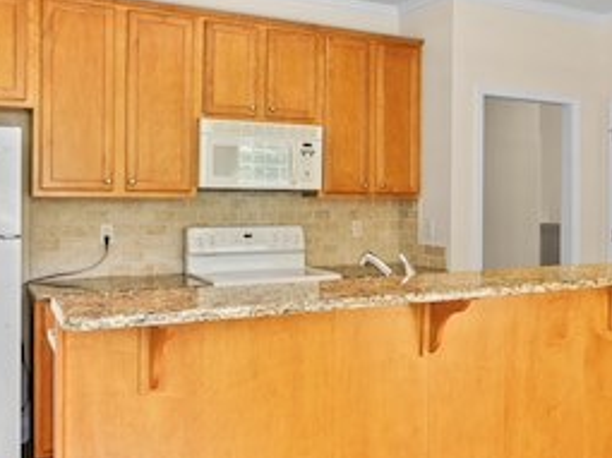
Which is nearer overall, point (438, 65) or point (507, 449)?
point (507, 449)

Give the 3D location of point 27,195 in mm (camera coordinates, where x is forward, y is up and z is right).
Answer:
(4435, 174, -1423)

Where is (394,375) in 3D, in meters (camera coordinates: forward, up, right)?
(2.61, -0.50, 0.31)

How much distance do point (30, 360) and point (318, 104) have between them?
2.12m

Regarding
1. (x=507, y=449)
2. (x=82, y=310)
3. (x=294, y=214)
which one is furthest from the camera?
(x=294, y=214)

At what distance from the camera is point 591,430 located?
3031 mm

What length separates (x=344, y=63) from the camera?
488 centimetres

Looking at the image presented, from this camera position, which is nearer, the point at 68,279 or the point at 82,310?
the point at 82,310

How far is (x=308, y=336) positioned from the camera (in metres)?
2.48

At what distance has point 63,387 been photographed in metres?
2.21

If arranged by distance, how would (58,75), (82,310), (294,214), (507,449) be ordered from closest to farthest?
(82,310), (507,449), (58,75), (294,214)

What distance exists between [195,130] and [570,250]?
2675mm

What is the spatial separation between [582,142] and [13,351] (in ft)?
12.2

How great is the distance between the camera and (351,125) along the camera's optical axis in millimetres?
4898

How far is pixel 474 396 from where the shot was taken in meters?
2.76

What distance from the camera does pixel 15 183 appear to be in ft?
12.4

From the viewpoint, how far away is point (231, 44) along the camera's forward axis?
4.61 meters

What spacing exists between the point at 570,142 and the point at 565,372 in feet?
8.95

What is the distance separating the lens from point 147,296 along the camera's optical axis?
231cm

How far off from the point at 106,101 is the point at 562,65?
2.95m

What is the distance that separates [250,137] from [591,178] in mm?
2432

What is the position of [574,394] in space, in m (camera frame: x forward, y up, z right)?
(2.98, -0.67, 1.08)

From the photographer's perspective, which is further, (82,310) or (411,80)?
(411,80)
